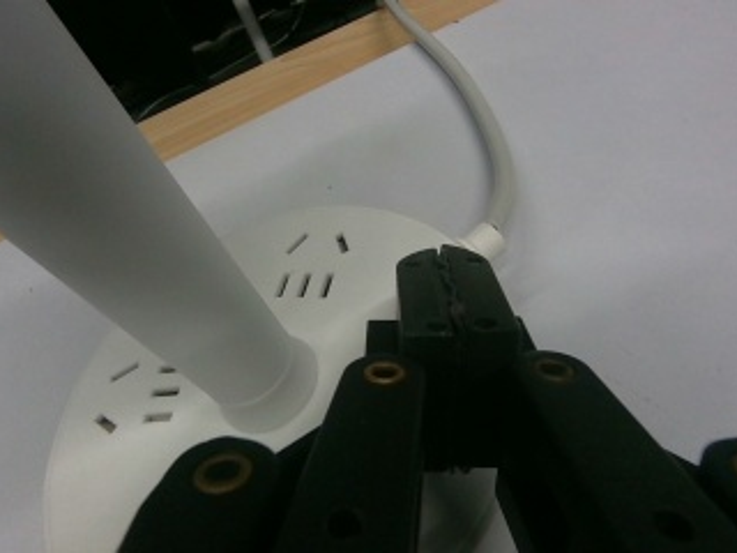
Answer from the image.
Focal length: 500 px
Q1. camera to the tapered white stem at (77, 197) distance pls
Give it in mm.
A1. 64

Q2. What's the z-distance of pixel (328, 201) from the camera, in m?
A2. 0.197

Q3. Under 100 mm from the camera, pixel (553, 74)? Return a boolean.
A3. false

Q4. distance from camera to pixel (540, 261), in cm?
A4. 15.2

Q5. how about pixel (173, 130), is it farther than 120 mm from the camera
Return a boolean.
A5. true

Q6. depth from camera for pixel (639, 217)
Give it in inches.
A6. 5.9

